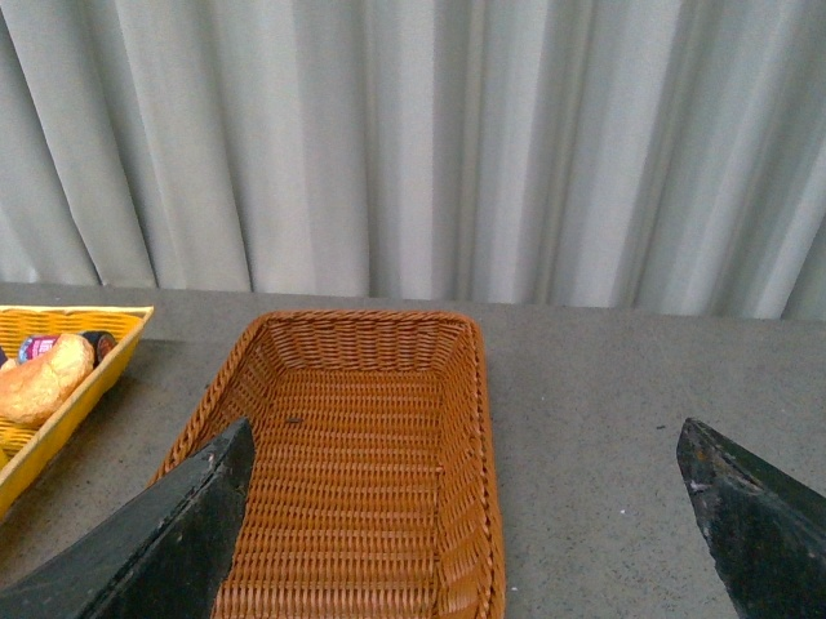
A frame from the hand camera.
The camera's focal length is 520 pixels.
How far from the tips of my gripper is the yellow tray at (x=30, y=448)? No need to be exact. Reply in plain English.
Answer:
Right now, the yellow tray is 44 cm from the gripper tips.
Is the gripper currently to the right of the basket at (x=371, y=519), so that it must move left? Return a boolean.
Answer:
True
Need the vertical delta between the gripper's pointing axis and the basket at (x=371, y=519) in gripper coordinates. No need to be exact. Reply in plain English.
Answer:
In the wrist view, the vertical jog that puts the tool tip in line with the basket at (x=371, y=519) is 26 cm down.
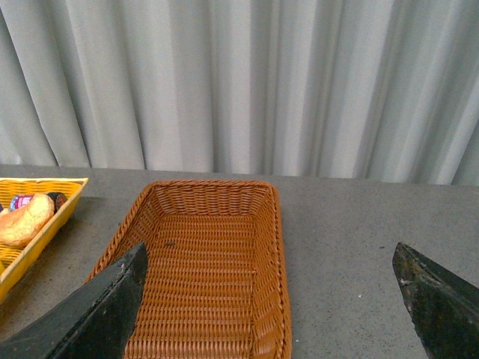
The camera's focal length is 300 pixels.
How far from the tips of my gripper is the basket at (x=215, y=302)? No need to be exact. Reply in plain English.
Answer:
Right now, the basket at (x=215, y=302) is 33 cm from the gripper tips.
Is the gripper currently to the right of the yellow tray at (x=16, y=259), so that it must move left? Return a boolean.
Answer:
True
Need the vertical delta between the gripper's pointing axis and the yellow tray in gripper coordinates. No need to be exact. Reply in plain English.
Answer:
In the wrist view, the vertical jog that puts the tool tip in line with the yellow tray is 23 cm down.
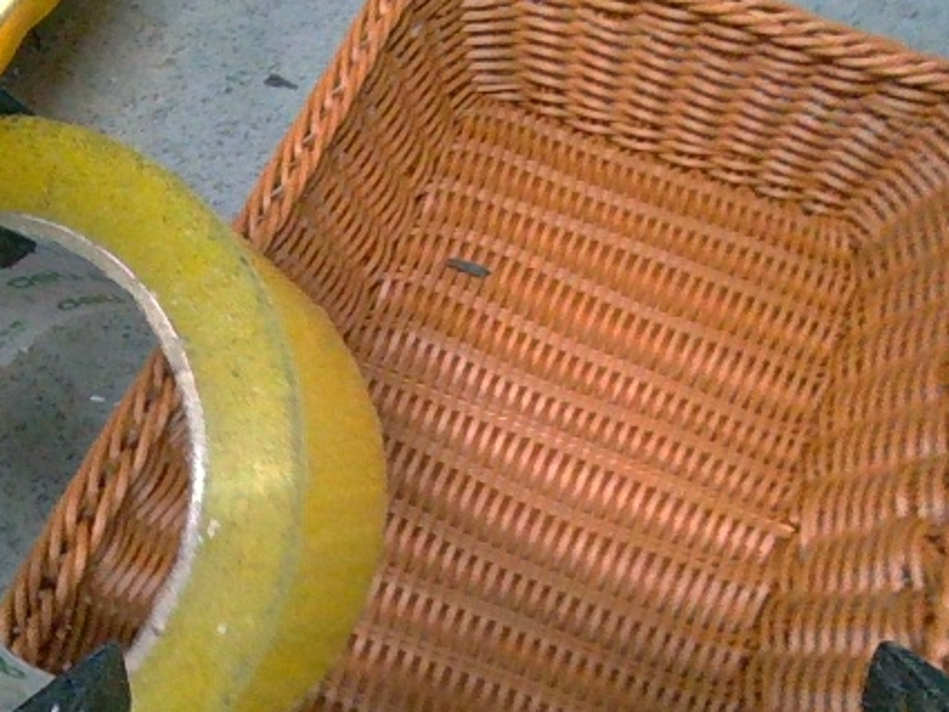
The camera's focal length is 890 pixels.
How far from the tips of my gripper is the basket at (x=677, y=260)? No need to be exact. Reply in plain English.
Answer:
Right now, the basket at (x=677, y=260) is 28 cm from the gripper tips.
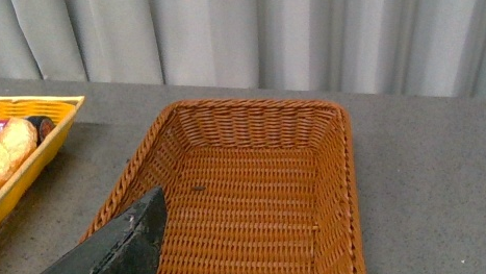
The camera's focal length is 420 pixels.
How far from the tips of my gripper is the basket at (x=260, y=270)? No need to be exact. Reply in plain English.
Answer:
Right now, the basket at (x=260, y=270) is 33 cm from the gripper tips.
